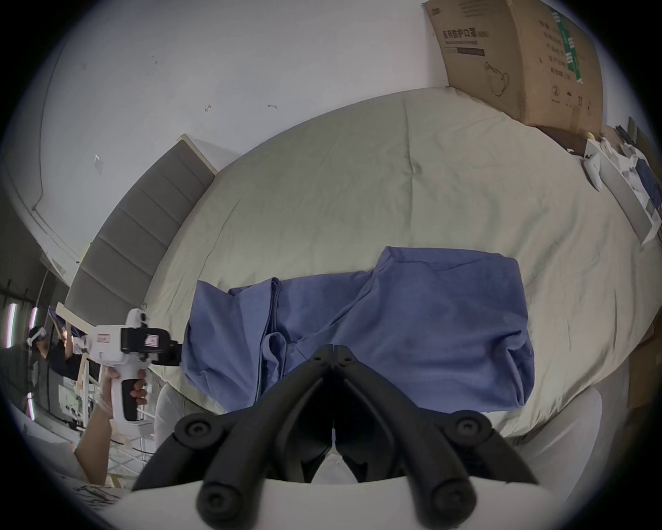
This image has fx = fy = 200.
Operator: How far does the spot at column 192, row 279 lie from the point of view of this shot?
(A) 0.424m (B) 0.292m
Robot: A
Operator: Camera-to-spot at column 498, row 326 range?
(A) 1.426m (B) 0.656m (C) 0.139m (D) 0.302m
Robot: C
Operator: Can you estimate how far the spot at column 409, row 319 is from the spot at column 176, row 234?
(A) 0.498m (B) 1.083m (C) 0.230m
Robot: B
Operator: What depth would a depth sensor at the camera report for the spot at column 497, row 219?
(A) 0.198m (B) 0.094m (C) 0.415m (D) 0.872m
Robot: A
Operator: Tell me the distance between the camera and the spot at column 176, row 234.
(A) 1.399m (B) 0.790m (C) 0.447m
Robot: B
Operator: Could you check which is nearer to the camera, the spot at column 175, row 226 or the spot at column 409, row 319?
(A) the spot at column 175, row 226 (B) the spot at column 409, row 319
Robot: B
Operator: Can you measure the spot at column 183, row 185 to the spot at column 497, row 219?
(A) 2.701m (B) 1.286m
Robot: B
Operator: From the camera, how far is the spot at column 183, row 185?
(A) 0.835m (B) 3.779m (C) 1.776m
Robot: A
